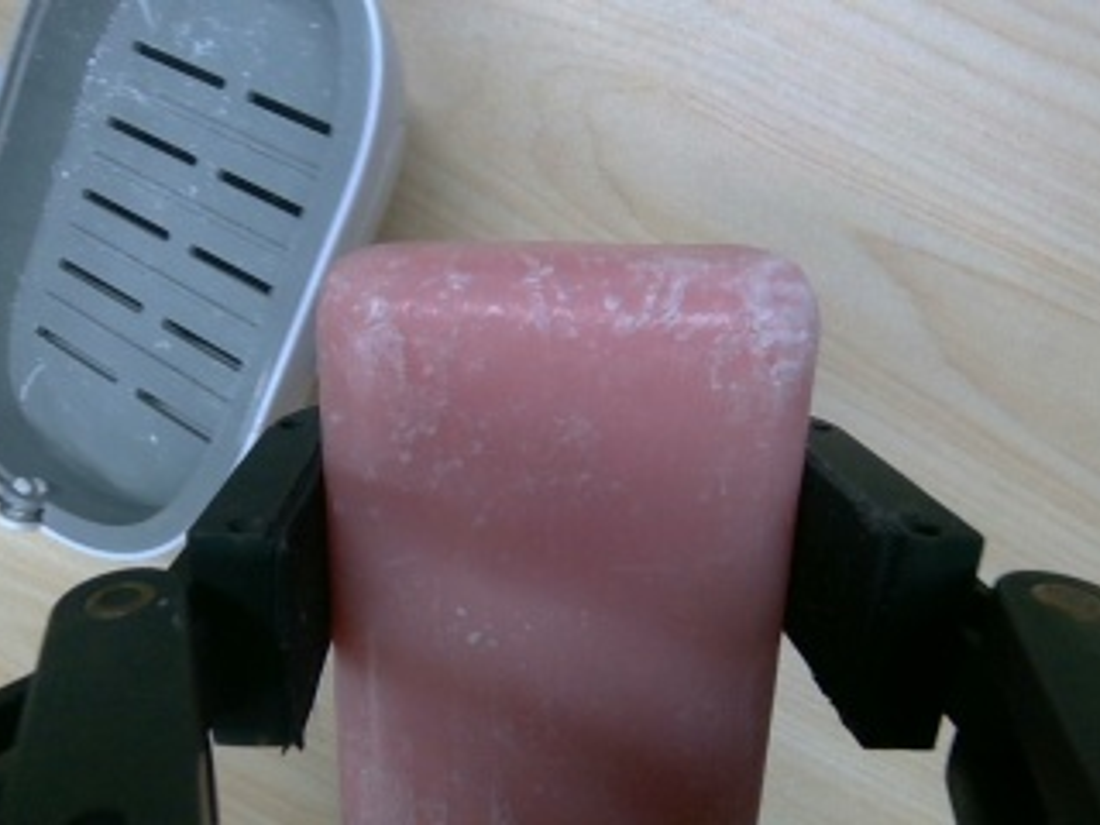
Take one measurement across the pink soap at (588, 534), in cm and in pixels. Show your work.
Real span: about 4.8 cm
Endpoints: (335, 534), (788, 534)
Apparent span = 788 - 335 = 453 px
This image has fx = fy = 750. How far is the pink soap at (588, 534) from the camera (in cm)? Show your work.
Depth = focal length * real span / apparent span = 750 * 4.8 / 453 = 7.9 cm
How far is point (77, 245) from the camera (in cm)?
16.5
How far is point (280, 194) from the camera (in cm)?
14.9
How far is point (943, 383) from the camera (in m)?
0.177
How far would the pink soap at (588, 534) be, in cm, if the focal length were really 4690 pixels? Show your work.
Depth = focal length * real span / apparent span = 4690 * 4.8 / 453 = 49.7 cm
